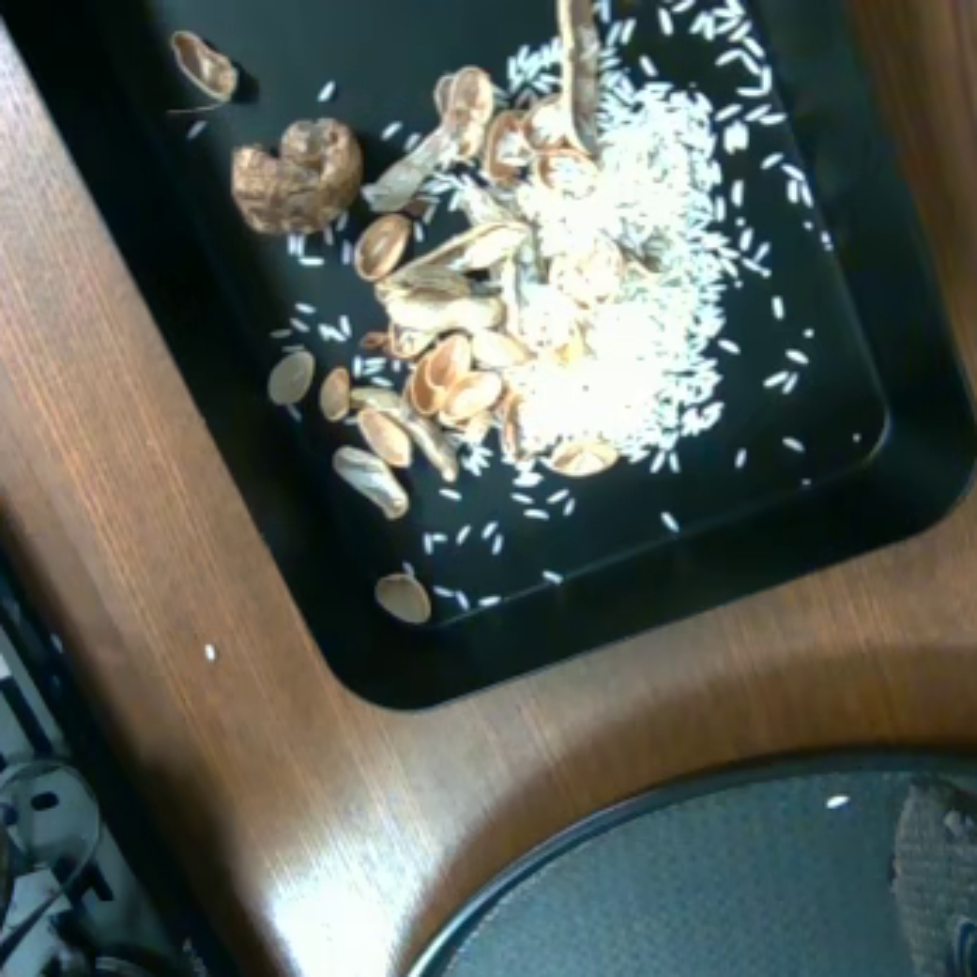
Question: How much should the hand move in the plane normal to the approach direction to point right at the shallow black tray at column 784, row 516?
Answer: You'd move 9.9 centimeters to the right and 5.2 centimeters down.

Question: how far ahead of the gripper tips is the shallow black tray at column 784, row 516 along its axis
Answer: 17.8 centimeters more.

